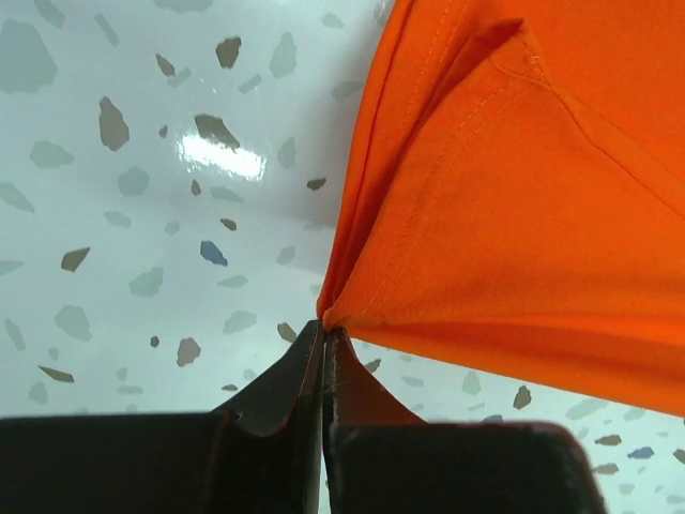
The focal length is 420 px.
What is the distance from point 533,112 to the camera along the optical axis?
7.06 inches

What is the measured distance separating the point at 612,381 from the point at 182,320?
0.770ft

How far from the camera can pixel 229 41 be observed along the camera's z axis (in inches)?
6.31

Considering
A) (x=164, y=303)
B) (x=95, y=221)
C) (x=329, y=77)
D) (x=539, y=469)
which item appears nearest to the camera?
(x=539, y=469)

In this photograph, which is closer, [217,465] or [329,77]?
[217,465]

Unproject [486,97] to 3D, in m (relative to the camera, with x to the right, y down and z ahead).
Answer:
(0.058, -0.069, 0.177)

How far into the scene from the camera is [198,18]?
6.15 inches

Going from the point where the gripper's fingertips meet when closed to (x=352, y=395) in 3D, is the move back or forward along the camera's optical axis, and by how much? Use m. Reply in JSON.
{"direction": "back", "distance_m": 0.066}

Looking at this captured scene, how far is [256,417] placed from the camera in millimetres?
70

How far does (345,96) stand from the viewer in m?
0.172

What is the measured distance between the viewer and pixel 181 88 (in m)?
0.167

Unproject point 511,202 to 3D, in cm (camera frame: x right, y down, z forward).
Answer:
(7.6, -2.7, 19.5)

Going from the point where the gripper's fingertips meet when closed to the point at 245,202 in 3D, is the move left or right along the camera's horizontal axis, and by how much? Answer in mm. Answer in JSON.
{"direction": "left", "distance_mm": 39}

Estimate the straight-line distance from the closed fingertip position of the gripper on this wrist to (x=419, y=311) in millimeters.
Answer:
68

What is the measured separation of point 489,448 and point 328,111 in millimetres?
163

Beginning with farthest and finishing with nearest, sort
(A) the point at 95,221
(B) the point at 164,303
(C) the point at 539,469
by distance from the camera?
(B) the point at 164,303 > (A) the point at 95,221 > (C) the point at 539,469

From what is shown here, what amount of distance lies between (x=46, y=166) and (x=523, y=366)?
24.5 cm

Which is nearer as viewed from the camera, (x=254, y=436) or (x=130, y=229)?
(x=254, y=436)

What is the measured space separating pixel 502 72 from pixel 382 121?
53mm

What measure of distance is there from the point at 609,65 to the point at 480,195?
7.3 centimetres

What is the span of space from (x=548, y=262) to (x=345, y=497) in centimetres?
20.0

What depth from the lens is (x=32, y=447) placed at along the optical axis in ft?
0.103

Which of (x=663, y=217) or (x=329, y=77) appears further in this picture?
(x=663, y=217)

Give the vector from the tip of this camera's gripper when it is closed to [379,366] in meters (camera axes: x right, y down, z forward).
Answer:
(0.025, 0.036, 0.091)

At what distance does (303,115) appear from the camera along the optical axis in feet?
0.572

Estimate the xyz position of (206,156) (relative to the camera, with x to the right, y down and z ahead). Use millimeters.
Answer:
(-62, -45, 180)

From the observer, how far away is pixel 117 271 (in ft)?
0.661
